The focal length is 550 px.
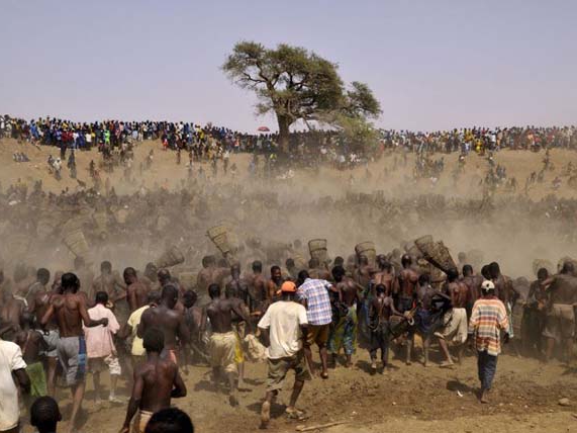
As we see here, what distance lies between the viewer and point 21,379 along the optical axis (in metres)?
4.95

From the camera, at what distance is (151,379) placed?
511cm

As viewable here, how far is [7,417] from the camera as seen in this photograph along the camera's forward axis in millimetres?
5013

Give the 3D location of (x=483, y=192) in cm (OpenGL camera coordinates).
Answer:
(1039, 127, -2929)

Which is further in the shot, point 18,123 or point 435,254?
point 18,123

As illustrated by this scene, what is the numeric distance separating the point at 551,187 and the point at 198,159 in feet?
66.6

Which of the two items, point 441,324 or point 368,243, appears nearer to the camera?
point 441,324

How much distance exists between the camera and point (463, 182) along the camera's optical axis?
31.7m

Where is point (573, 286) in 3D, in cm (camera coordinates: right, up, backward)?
(506, -125, -976)

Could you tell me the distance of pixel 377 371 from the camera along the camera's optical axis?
31.9 feet

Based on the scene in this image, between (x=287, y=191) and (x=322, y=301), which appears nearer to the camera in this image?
(x=322, y=301)

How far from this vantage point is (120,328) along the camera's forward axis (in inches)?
374

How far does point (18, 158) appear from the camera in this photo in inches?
1145

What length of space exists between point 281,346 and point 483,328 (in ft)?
10.1

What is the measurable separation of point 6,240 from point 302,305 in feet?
43.4

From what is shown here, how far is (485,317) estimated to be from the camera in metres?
8.10

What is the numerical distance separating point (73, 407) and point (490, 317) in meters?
5.90

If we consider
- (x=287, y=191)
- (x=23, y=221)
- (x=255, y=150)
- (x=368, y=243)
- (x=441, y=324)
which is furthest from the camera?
(x=255, y=150)

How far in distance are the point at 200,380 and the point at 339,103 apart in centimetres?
2795

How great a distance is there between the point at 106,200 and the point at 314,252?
1066 cm

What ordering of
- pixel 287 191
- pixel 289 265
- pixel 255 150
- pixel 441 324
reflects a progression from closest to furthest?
pixel 441 324
pixel 289 265
pixel 287 191
pixel 255 150

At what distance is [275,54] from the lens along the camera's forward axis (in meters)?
33.8

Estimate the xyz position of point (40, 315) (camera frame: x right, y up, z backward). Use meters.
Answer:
(-3.74, -1.49, -8.32)
